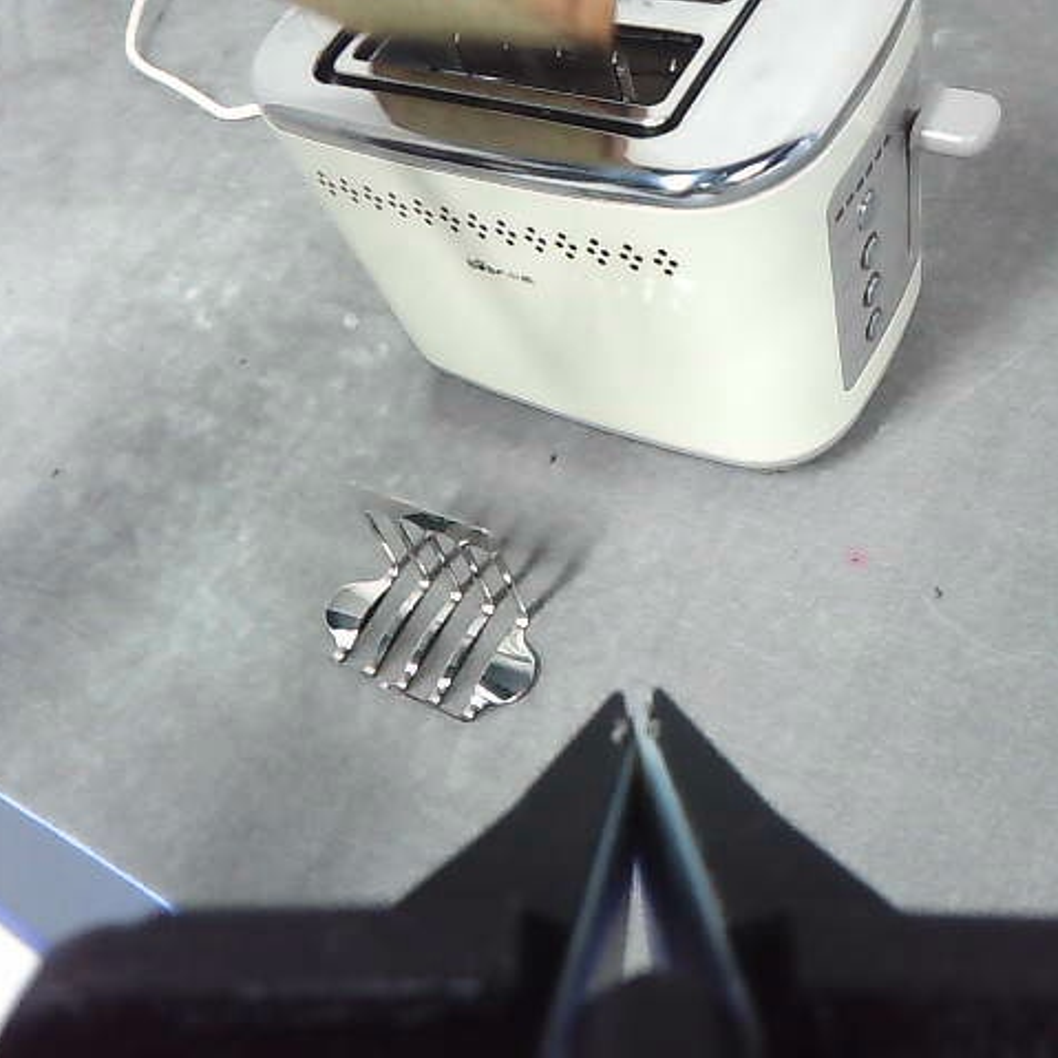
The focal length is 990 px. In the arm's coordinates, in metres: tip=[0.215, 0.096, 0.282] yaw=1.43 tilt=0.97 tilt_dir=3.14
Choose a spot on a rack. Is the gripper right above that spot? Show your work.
Rack: pixel (438, 606)
Going straight down, the gripper lands at: (779, 1040)
Error right in the picture ≈ -0.145 m
Error up in the picture ≈ 0.180 m
Picture right, in the arm's axes = (cos(yaw), sin(yaw)) = (cos(1.43), sin(1.43)) = (0.140, 0.990)
Picture up, in the arm's axes = (-sin(yaw), cos(yaw)) = (-0.990, 0.140)
Move = error right × picture right + error up × picture up = -0.145 × (0.140, 0.990) + 0.180 × (-0.990, 0.140) = (-0.199, -0.118) m
Target = tip + move = (0.215, 0.096) + (-0.199, -0.118) = (0.016, -0.022) m
Distance to move = √((-0.199)² + (-0.118)²) = 0.231 m
Lined up (within 0.02 m)? 0.231 ≥ 0.02, so no
